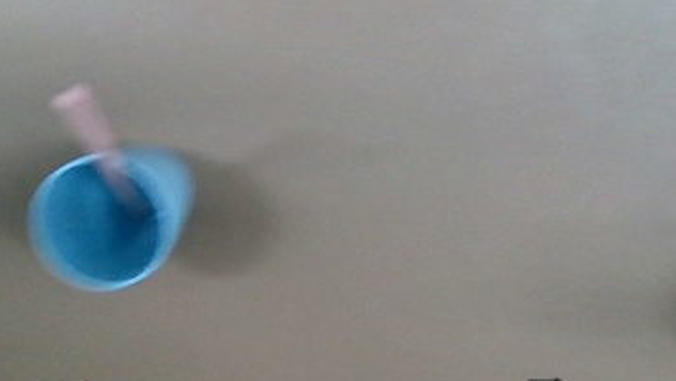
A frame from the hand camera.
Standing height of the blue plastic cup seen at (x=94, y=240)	102 millimetres
